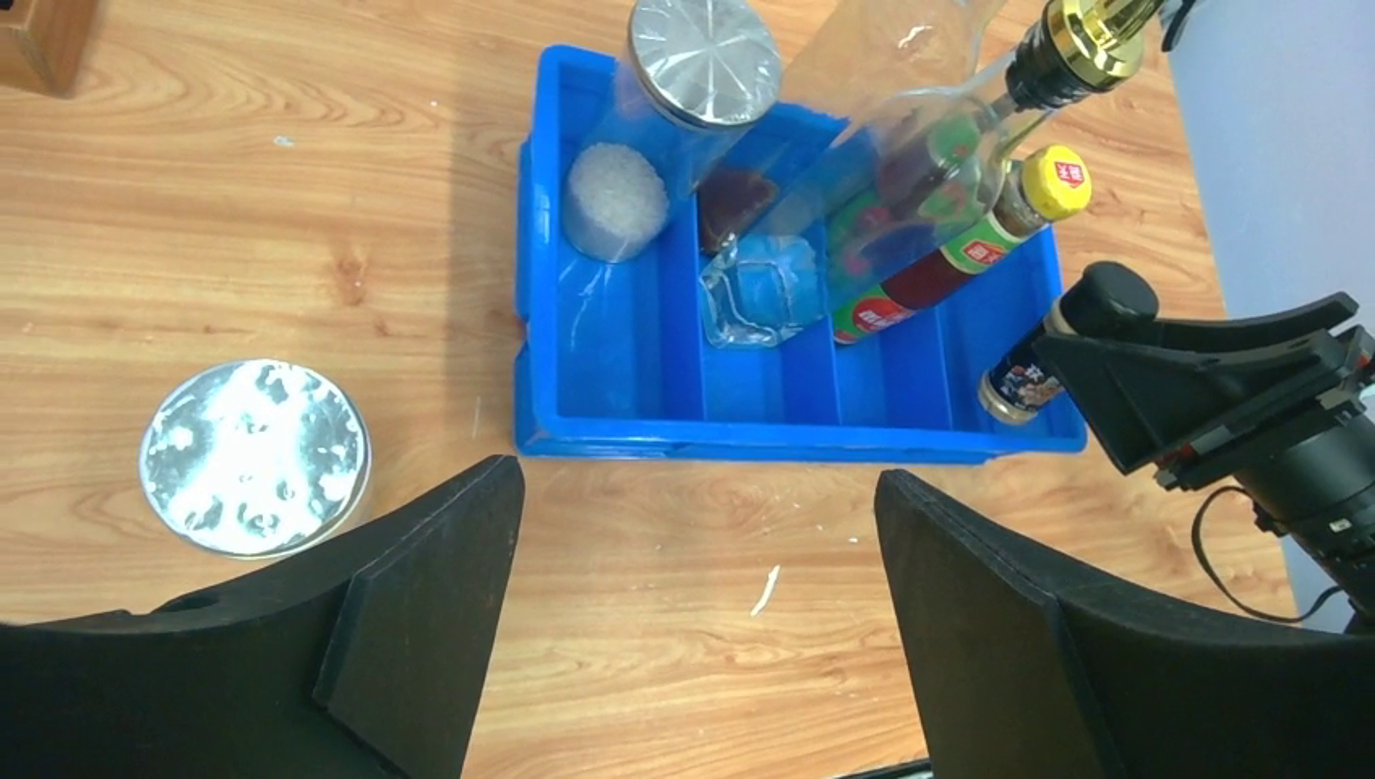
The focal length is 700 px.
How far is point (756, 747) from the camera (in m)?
0.39
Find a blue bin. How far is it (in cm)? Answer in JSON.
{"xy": [628, 390], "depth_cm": 40.7}
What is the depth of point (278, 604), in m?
0.07
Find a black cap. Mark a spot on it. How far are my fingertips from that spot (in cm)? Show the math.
Where the fingertips would meet: at (696, 484), depth ≈ 14.9 cm
Black cap: at (1109, 301), depth ≈ 34.4 cm
Ahead = object depth − fingertip depth = 34.4 − 14.9 = 19.5 cm
Right of the fingertips ≈ 20.4 cm
Down from the fingertips ≈ -6.6 cm
Total distance = √(ahead² + right² + down²) = √(19.5² + 20.4² + (-6.6)²) = 29.0 cm
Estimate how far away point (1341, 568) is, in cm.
30.8
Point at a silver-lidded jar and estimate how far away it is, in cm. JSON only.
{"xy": [255, 453], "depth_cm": 19.8}
